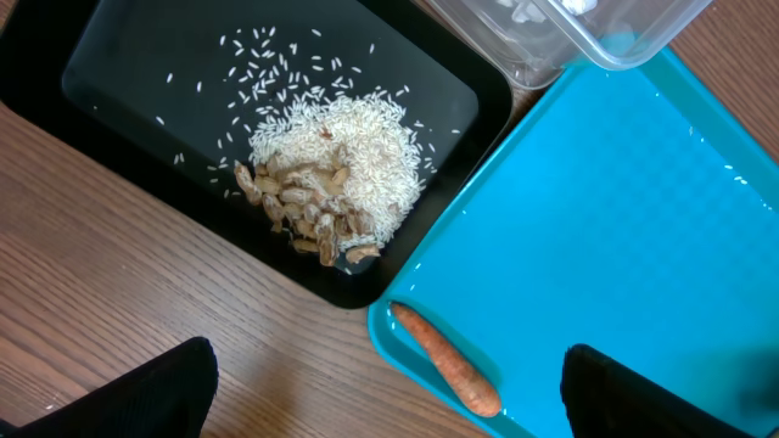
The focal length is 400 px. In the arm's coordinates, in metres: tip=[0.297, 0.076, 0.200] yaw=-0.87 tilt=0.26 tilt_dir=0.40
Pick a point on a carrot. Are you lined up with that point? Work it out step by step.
Carrot: pixel (444, 358)
Going straight down, the gripper lands at: (368, 211)
Error right in the image ≈ 0.059 m
Error up in the image ≈ -0.115 m
Image right, in the arm's axes = (cos(yaw), sin(yaw)) = (cos(-0.87), sin(-0.87)) = (0.645, -0.764)
Image up, in the arm's axes = (-sin(yaw), cos(yaw)) = (0.764, 0.645)
Move = error right * image right + error up * image up = 0.059 * (0.645, -0.764) + (-0.115) * (0.764, 0.645) = (-0.050, -0.119) m
Goal = tip + move = (0.297, 0.076) + (-0.050, -0.119) = (0.247, -0.043) m
Length of the move = sqrt((-0.050)^2 + (-0.119)^2) = 0.129 m
Lined up (within 0.02 m)? 0.129 >= 0.02, so no
